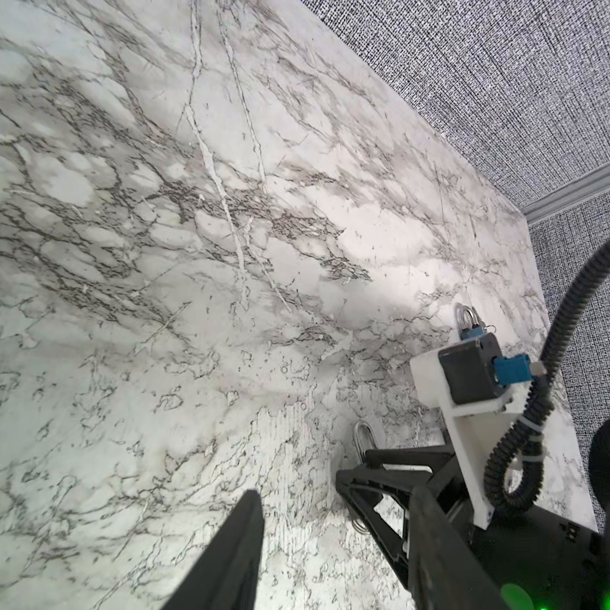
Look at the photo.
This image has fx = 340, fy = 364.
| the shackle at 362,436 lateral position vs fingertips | right 3 cm |
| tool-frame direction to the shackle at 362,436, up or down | down |
